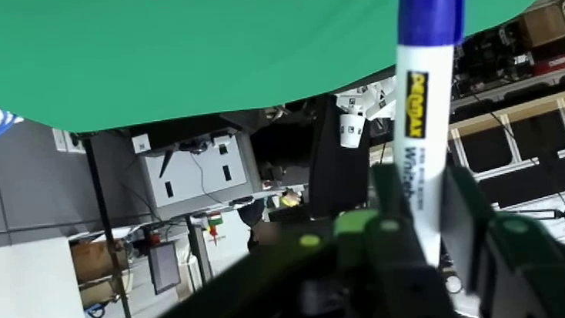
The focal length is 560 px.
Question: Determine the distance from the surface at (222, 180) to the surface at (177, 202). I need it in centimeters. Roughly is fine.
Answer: 27 cm

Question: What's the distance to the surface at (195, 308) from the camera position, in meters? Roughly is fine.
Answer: 0.10 m

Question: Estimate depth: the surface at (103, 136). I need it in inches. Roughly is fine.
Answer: 114 in

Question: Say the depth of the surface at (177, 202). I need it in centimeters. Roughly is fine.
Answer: 298 cm

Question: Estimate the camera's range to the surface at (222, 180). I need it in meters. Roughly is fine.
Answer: 2.94 m

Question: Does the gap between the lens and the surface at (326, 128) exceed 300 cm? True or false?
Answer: False

